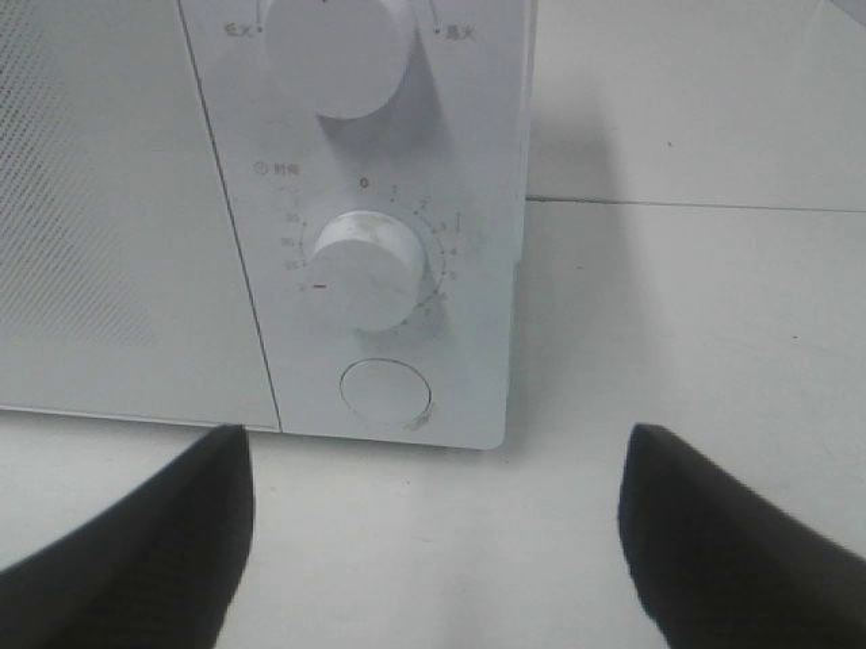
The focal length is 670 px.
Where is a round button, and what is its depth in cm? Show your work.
Pixel: (386, 392)
Opposite edges: (341, 392), (430, 392)
Size in pixels = 430 - 341 = 89 px
True size: about 3.6 cm
Distance = focal length * true size / size in pixels = 670 * 3.6 / 89 = 27.1 cm
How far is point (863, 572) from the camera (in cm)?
7.8
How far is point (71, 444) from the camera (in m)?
0.30
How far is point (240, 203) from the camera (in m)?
0.22
